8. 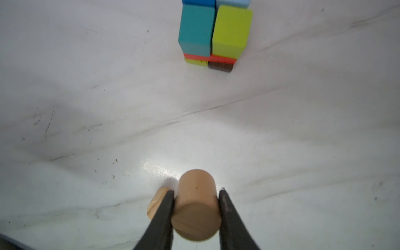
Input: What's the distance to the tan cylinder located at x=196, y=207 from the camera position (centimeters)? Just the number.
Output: 7.7
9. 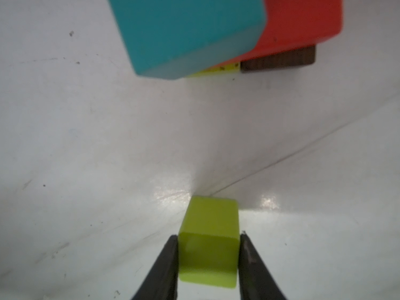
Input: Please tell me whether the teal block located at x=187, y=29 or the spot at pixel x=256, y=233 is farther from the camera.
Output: spot at pixel x=256, y=233
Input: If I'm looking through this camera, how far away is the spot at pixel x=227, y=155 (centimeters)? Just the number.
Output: 10.4
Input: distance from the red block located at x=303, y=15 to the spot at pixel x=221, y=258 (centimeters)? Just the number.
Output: 9.5
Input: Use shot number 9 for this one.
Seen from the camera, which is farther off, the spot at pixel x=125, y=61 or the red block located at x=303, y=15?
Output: spot at pixel x=125, y=61
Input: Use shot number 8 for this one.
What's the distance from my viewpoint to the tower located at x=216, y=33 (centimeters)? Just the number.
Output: 12.3
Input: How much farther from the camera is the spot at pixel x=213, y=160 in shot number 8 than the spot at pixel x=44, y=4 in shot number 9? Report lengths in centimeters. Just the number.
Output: 9.7
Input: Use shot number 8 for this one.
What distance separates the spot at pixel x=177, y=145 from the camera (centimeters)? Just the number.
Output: 19.8
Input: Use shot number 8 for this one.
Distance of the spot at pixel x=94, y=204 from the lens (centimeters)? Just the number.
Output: 22.0
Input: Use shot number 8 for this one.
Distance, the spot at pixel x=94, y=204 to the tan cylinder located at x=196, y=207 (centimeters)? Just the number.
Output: 22.8
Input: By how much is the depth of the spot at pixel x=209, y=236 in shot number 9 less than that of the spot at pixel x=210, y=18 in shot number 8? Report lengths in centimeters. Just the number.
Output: 3.7
